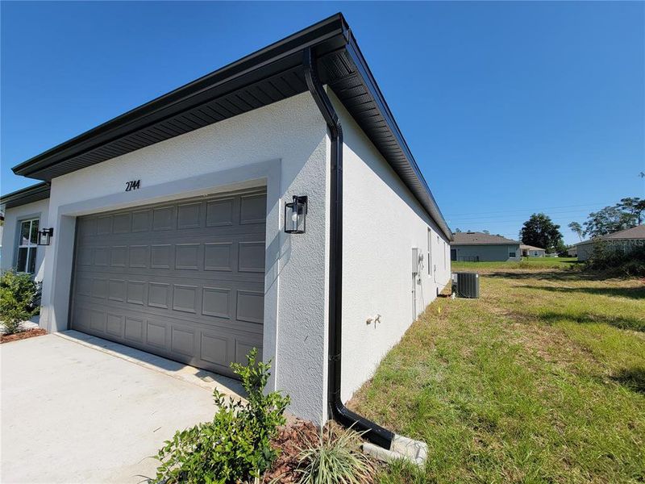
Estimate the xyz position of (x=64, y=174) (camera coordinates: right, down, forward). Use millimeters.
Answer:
(-5770, -1508, 5816)

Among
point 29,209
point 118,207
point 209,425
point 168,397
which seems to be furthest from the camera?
point 29,209

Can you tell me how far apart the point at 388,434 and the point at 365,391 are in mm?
915

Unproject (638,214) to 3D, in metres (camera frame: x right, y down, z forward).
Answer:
(56.36, -4.95, 46.25)

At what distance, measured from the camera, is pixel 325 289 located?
2584mm

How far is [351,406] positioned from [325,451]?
87 centimetres

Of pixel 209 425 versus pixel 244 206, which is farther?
pixel 244 206

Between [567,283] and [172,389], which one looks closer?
[172,389]

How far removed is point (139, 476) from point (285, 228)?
2288mm

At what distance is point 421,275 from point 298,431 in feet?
20.6

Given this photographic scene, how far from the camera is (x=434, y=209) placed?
9.75 metres

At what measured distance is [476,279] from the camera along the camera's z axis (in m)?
10.5

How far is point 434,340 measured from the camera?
5297 millimetres

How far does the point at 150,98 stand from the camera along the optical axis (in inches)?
134

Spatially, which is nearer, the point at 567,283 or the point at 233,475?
the point at 233,475

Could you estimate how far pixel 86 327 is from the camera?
18.3ft

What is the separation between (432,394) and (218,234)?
11.4ft

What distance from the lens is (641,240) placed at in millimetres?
22000

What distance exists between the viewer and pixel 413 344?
503 cm

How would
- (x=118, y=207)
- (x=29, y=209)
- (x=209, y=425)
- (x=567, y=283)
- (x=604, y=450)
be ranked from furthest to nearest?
(x=567, y=283)
(x=29, y=209)
(x=118, y=207)
(x=604, y=450)
(x=209, y=425)

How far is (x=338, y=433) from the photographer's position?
2.38 meters

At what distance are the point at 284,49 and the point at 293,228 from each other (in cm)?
163

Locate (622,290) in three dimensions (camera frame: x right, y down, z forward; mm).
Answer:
(14237, 2319, 12344)
